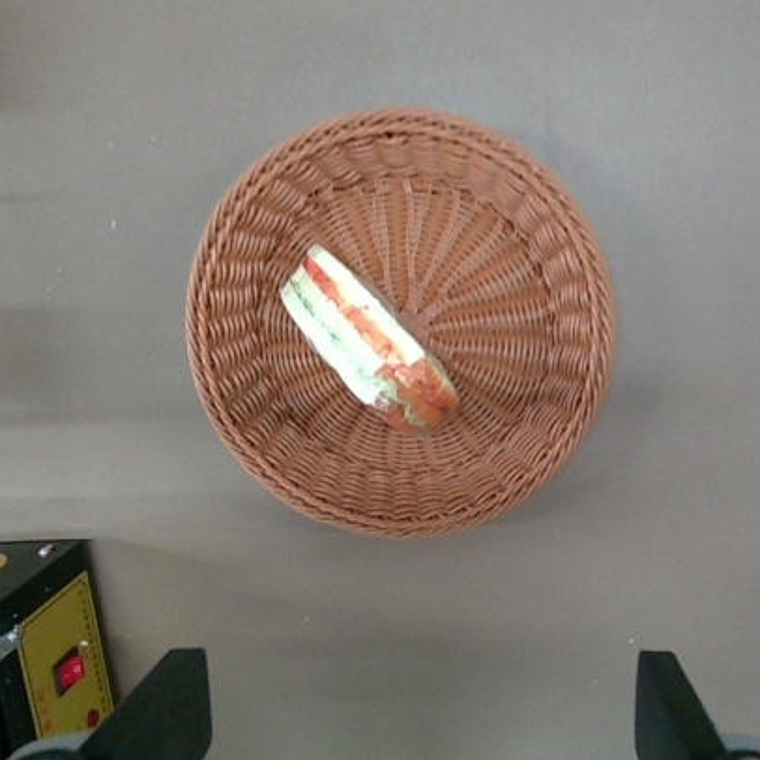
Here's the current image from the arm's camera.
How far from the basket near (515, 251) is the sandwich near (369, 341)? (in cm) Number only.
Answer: 14.3
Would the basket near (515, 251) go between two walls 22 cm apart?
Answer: No
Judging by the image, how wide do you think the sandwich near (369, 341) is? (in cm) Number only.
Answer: 5.0
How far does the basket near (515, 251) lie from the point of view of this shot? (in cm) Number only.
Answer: 52.6
